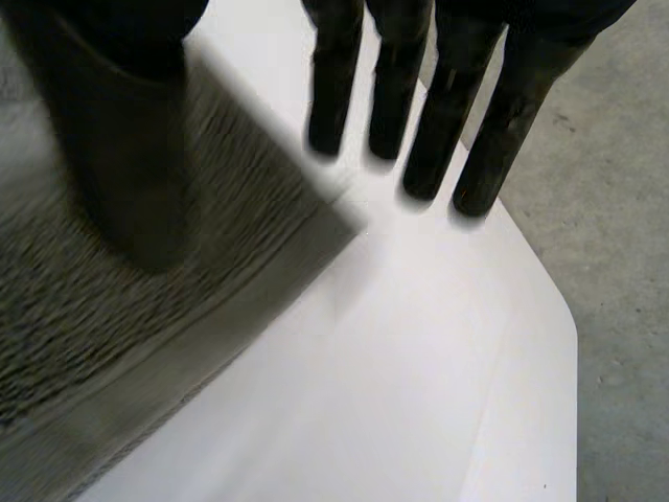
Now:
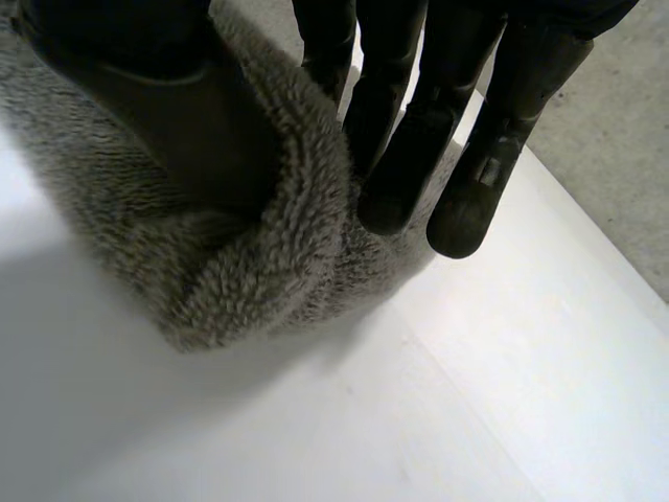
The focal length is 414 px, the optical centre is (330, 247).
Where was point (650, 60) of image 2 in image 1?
out of view
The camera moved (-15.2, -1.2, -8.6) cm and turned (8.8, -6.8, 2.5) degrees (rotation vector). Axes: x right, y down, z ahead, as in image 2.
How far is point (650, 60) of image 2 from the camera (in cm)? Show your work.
In image 1: out of view, so can't triangulate
Estimated depth ≈ 52.3 cm
